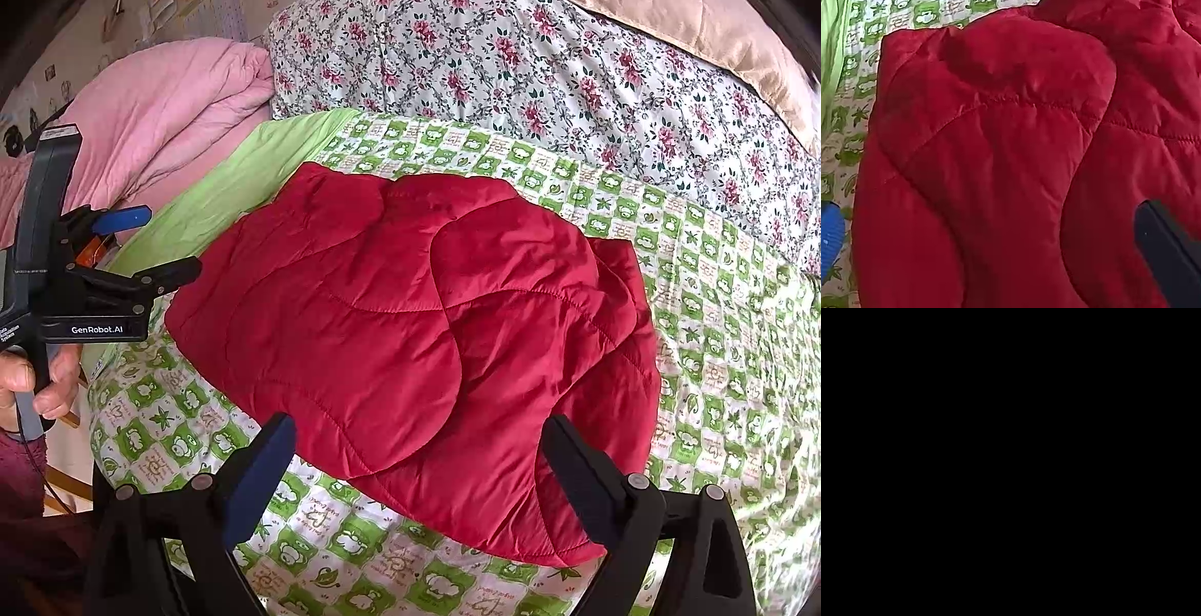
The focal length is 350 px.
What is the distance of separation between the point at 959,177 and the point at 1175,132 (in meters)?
0.136

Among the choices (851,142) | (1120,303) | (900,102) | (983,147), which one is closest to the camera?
(1120,303)

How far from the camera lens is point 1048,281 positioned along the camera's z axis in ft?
0.610

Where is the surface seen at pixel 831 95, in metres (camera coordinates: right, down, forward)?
(-0.234, -0.072, 0.418)

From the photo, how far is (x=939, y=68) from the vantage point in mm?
285

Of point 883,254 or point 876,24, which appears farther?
point 876,24

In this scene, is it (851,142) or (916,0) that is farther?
(916,0)

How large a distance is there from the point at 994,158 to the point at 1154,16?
0.167m

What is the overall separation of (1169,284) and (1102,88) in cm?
16.1

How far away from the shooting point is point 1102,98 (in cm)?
22.3

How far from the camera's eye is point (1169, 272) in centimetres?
8.8

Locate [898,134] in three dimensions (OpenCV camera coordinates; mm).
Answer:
(-85, -14, 260)

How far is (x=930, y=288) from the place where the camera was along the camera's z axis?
201 millimetres

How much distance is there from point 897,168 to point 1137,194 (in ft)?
0.531

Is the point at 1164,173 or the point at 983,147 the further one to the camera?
the point at 983,147

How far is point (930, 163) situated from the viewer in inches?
9.26

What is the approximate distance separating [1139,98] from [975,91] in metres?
0.116

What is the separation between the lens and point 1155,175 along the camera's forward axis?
0.623ft

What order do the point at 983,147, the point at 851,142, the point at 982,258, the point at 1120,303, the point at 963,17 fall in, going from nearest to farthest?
the point at 1120,303, the point at 982,258, the point at 983,147, the point at 851,142, the point at 963,17

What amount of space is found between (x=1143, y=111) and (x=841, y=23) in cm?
43.8

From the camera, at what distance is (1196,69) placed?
0.213m

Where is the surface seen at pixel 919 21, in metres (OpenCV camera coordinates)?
(-0.124, -0.179, 0.446)

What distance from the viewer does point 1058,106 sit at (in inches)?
8.94
